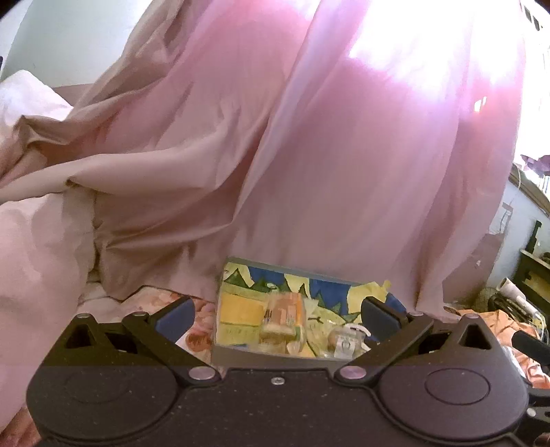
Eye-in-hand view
Prompt: What's the range from the camera to pixel <455, 182>, in cm?
Response: 60.8 cm

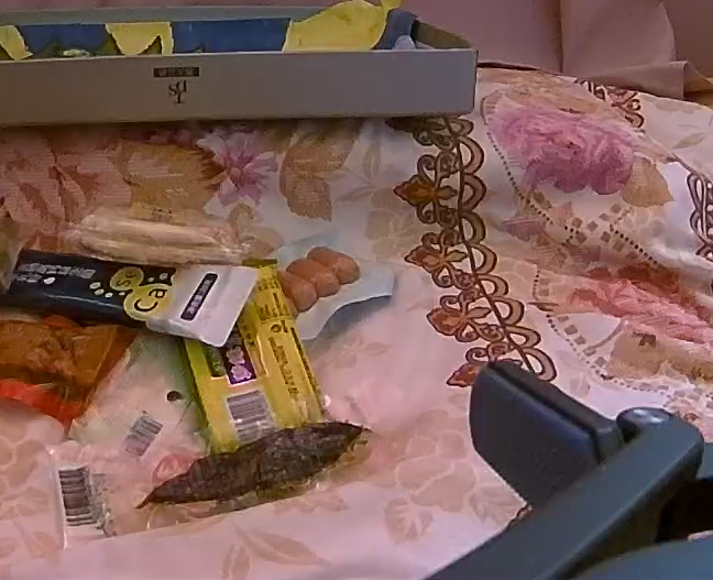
Prompt: What's the range from the camera to pixel <643, 258>, in cm?
Response: 43.9 cm

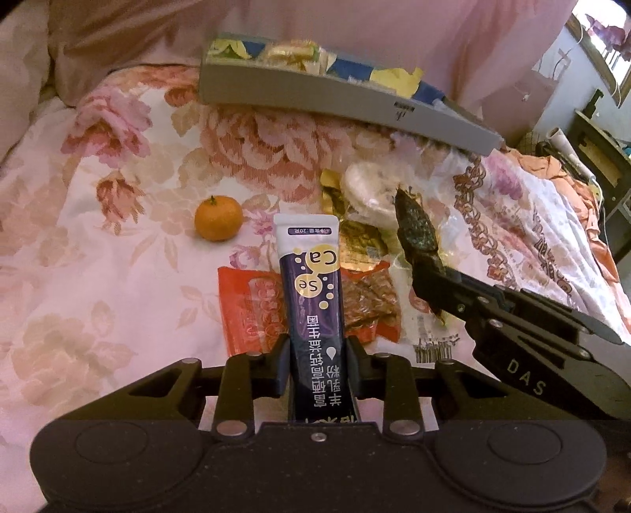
Prompt: What's the range from the camera to pixel <85, 155>, in cm?
Response: 18.4 cm

